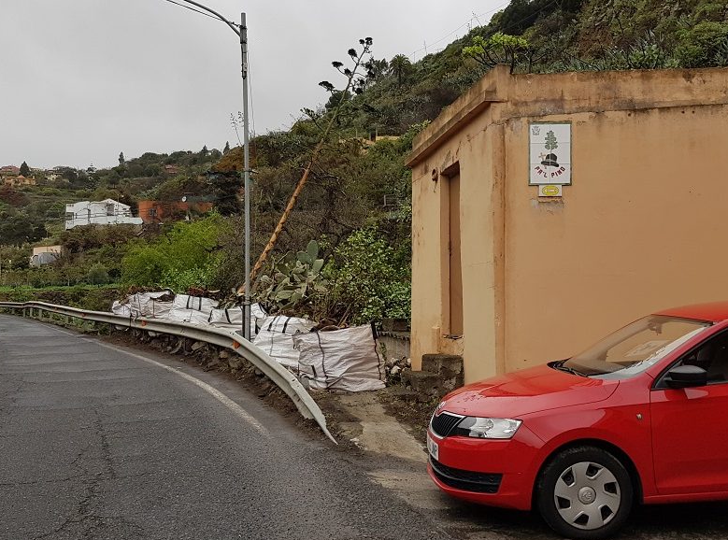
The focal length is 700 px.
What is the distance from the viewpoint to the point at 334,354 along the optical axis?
10.4m

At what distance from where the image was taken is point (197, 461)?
626 cm

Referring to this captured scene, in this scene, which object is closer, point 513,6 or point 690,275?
point 690,275

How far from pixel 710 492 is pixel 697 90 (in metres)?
4.82

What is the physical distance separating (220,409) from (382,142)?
22.7 metres

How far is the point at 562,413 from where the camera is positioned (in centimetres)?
453

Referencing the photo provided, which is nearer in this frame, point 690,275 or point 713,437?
point 713,437

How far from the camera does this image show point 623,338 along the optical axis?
18.7ft

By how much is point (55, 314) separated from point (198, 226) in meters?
6.68

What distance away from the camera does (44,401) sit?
9.32m

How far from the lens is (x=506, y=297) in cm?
769

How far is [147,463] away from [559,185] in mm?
5086

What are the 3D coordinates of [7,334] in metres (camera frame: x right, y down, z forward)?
(-10.13, 1.85, 19.96)

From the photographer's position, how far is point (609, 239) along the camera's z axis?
25.2ft

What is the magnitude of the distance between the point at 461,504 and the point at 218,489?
6.13 ft

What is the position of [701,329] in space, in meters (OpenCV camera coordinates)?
(2.40, 0.42, 4.98)

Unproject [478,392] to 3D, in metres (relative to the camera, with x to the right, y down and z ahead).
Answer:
(0.85, 0.91, 5.20)

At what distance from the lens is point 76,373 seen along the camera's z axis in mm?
12026

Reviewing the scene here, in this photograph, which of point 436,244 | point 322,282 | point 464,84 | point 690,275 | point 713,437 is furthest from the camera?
point 464,84

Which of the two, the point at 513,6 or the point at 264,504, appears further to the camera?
the point at 513,6

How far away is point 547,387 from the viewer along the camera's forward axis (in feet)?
16.1

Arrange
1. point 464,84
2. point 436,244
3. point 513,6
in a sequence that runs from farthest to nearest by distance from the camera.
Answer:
1. point 513,6
2. point 464,84
3. point 436,244

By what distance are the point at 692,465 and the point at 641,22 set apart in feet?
95.9
